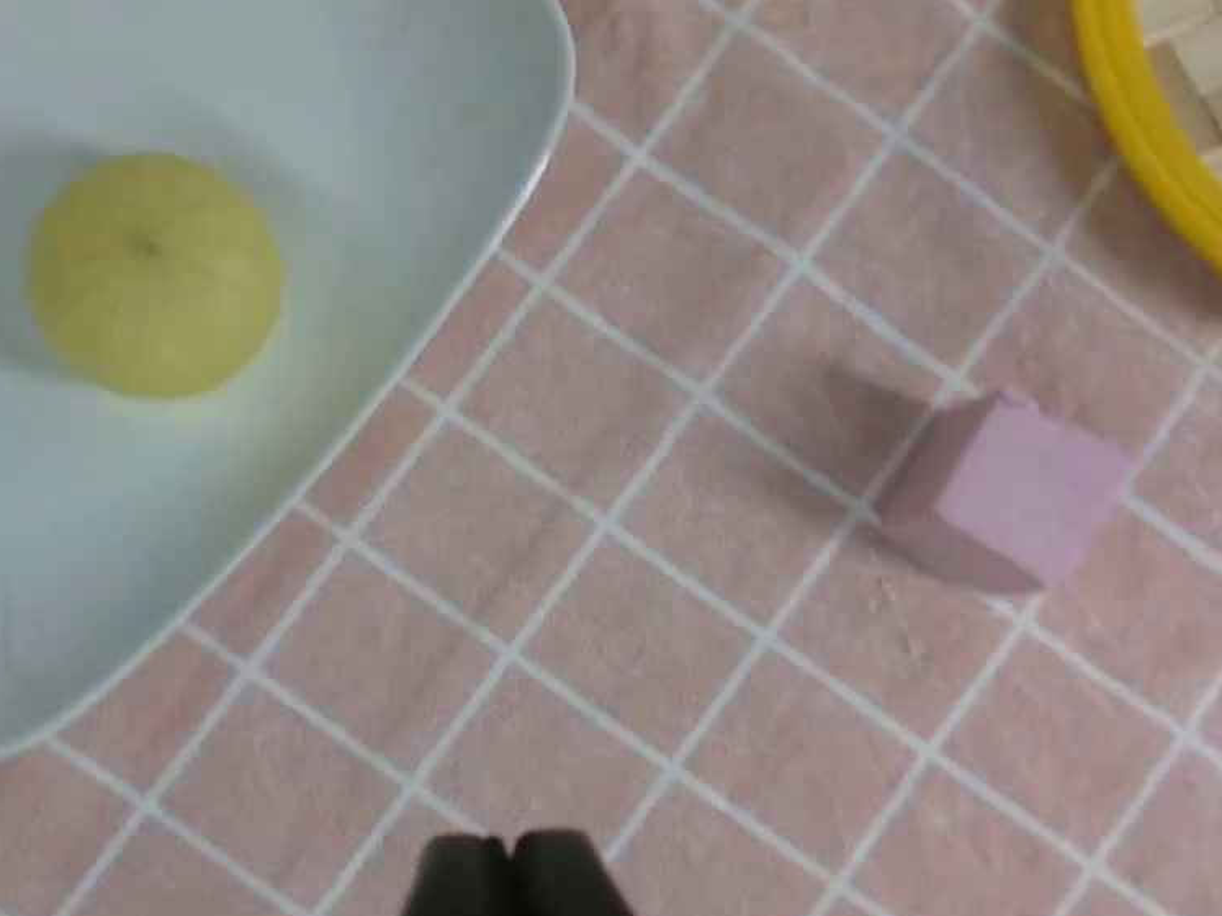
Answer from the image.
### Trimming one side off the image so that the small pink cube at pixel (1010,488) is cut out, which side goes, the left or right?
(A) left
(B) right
B

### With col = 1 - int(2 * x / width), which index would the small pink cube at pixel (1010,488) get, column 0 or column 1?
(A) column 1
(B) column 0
B

